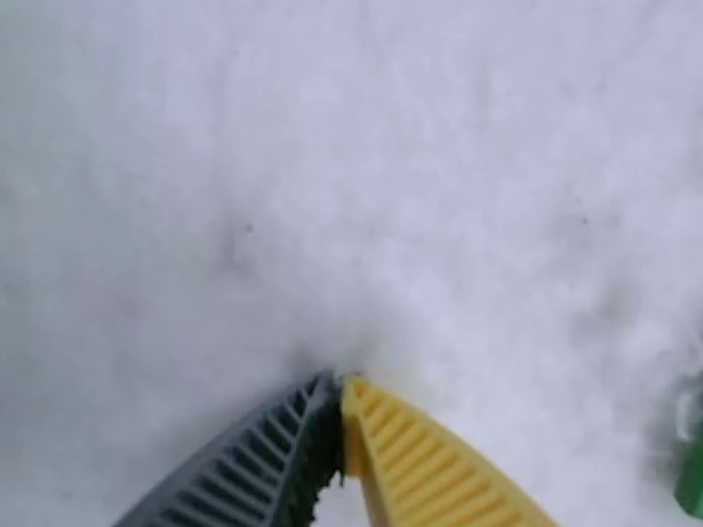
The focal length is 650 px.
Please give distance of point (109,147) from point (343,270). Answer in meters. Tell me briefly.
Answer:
~0.046 m
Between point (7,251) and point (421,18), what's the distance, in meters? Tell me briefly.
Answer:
It's about 0.085 m.
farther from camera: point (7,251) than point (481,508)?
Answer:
Yes.
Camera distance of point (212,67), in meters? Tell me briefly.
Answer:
Maybe 0.114 m.
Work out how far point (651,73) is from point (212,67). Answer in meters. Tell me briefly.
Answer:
Roughly 0.073 m in a straight line.
